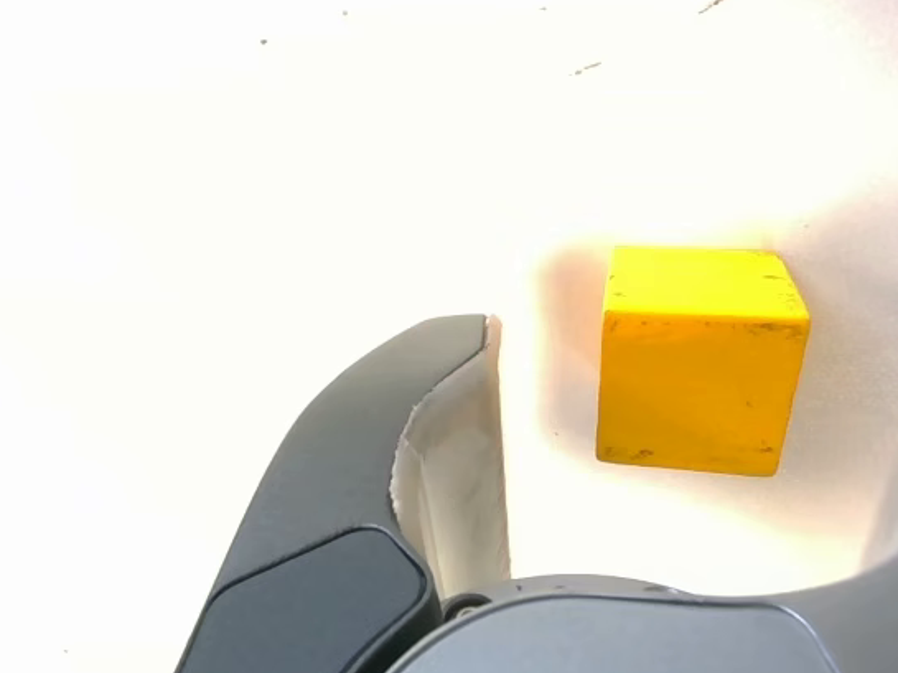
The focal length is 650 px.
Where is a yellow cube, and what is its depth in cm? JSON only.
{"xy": [706, 327], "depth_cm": 12.0}
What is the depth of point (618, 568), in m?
0.21
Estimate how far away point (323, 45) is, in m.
0.15
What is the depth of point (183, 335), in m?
0.21
